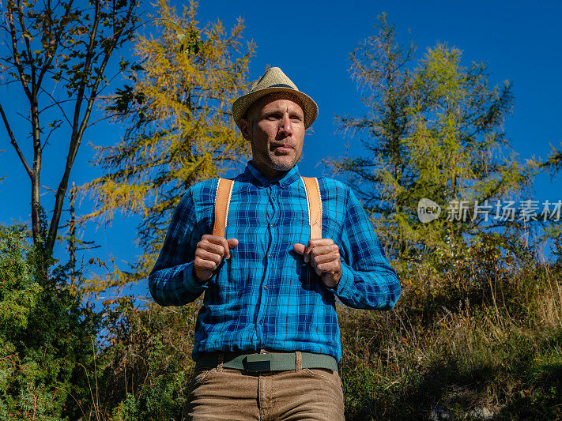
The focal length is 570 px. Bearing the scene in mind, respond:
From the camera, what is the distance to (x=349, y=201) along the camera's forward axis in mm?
2848

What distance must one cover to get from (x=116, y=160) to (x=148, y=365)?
1147cm

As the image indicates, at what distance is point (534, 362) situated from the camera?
5464mm

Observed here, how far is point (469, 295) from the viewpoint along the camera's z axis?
7868 mm

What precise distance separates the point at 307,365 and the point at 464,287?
613 centimetres

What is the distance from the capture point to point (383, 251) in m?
2.80

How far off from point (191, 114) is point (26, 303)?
11.5 meters

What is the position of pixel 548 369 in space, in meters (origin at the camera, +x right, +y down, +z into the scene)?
(2.43, 1.44, 5.21)

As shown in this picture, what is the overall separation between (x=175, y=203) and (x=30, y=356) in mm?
10307

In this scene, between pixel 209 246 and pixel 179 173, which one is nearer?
pixel 209 246

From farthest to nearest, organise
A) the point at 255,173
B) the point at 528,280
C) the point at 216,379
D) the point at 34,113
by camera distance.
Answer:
the point at 528,280
the point at 34,113
the point at 255,173
the point at 216,379

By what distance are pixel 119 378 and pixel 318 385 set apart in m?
4.45

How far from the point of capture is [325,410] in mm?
2234

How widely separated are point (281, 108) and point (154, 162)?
12888mm

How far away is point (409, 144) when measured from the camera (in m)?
17.1

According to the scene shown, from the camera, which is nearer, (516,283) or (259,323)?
(259,323)

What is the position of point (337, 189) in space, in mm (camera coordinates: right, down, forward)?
(280, -105, 2821)

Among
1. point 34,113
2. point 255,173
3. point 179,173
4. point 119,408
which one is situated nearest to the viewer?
point 255,173

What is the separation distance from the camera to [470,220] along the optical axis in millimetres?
16918

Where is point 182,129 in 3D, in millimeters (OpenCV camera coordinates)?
(-2532, -2083, 14762)

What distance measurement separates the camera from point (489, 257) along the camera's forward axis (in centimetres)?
795

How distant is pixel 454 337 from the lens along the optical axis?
6734 mm
